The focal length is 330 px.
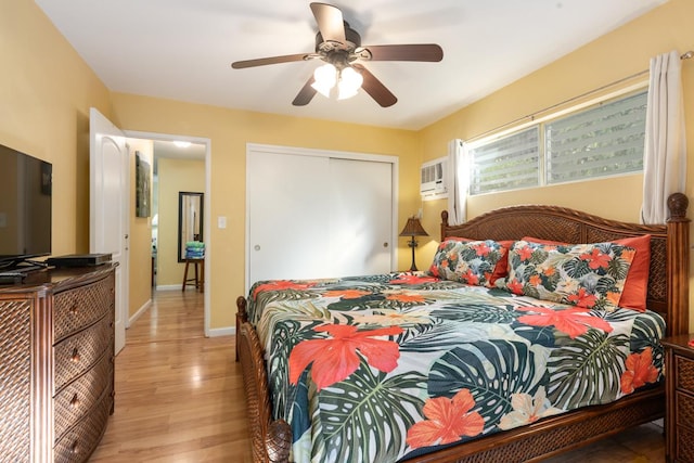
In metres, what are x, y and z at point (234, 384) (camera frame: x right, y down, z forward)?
(-0.81, 1.11, 2.37)

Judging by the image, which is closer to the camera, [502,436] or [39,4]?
[502,436]

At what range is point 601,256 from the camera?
6.08ft

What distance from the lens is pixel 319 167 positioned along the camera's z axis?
12.8 ft

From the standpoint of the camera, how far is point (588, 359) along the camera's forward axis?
1.43 m

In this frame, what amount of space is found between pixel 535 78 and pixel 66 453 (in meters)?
3.72

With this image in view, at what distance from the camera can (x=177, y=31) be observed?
7.16 ft

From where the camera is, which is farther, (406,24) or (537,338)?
(406,24)

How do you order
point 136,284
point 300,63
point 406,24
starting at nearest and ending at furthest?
point 406,24 → point 300,63 → point 136,284

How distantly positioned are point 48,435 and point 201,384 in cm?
119

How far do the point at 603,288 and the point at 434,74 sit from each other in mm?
2024

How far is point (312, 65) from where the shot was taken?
264cm

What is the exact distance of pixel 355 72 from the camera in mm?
1999

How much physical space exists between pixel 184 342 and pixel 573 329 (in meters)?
3.27

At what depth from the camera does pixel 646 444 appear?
1.72m

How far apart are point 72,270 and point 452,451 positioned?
1.89m

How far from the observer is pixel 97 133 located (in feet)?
8.23

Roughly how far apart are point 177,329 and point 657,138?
4.41 meters

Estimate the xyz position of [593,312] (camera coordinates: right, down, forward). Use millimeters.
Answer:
(1291, 425, 1708)

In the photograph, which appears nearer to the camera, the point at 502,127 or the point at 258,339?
the point at 258,339

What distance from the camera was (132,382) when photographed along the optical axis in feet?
7.88

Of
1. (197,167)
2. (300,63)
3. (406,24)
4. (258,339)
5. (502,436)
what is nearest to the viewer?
(502,436)

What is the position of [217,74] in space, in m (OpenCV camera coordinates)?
(-1.10, -1.33, 2.77)
